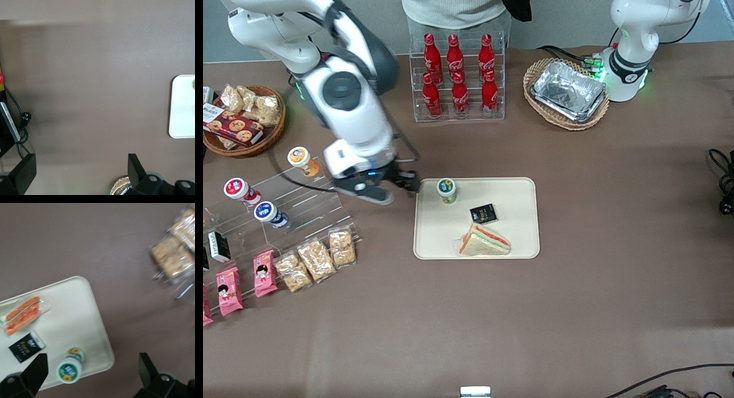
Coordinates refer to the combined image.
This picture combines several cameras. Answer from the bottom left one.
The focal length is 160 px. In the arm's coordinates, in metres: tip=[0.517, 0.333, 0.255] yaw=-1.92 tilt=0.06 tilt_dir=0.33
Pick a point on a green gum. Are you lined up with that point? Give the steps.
Green gum: at (69, 370)
Spot straight below the gripper: (105, 312)
Gap right in the picture ≈ -0.079 m
Gap up in the picture ≈ -0.117 m
Picture right, in the arm's axes = (cos(yaw), sin(yaw)) = (cos(-1.92), sin(-1.92)) = (-0.342, -0.940)
Picture up, in the arm's axes = (-sin(yaw), cos(yaw)) = (0.940, -0.342)
Move = gap right × picture right + gap up × picture up = -0.079 × (-0.342, -0.940) + (-0.117) × (0.940, -0.342) = (-0.083, 0.114) m
Goal = tip + move = (0.517, 0.333) + (-0.083, 0.114) = (0.434, 0.447) m
Distance to move = √((-0.083)² + 0.114²) = 0.141 m
Lined up (within 0.02 m)? 0.141 ≥ 0.02, so no
